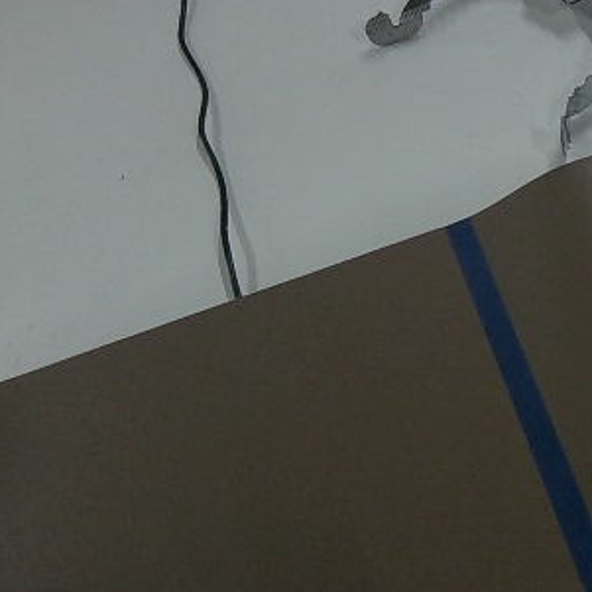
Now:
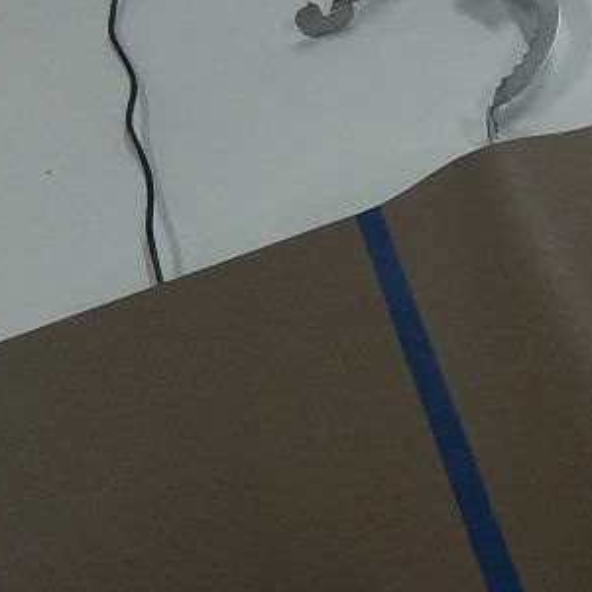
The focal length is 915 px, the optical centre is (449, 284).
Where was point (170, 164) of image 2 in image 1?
[242, 172]
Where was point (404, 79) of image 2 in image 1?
[474, 89]
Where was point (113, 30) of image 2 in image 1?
[182, 38]
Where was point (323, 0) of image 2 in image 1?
[393, 10]
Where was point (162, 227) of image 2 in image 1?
[236, 236]
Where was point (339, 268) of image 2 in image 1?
[430, 280]
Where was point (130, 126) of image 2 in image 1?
[203, 133]
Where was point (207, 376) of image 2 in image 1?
[302, 386]
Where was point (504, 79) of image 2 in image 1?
[576, 90]
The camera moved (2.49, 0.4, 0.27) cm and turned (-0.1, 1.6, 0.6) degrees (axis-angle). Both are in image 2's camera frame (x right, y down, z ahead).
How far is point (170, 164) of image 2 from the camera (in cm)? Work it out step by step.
Same point in image 1: (242, 172)
Lens distortion: small
Corrected for the turn = (242, 172) rotated by (0.1, -1.6, -0.6) degrees = (214, 172)
Disparity in x = 214 − 170 = 44 px
Pixels from centre = 214 − 449 = -235 px
Depth = (focal length × move right − pixels from centre × move ahead) ÷ disparity = (915 × 2.49 − (-235) × 0.27) ÷ 44 = (2278.35 − (-63.45)) ÷ 44 = 2341.8 ÷ 44 = 53.2 cm
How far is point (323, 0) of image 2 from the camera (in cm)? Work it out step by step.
Same point in image 1: (393, 10)
Lens distortion: small
Corrected for the turn = (393, 10) rotated by (0.1, -1.6, -0.6) degrees = (364, 8)
Disparity in x = 364 − 323 = 41 px
Pixels from centre = 364 − 449 = -85 px
Depth = (focal length × move right − pixels from centre × move ahead) ÷ disparity = (915 × 2.49 − (-85) × 0.27) ÷ 41 = (2278.35 − (-22.95)) ÷ 41 = 2301.3 ÷ 41 = 56.1 cm
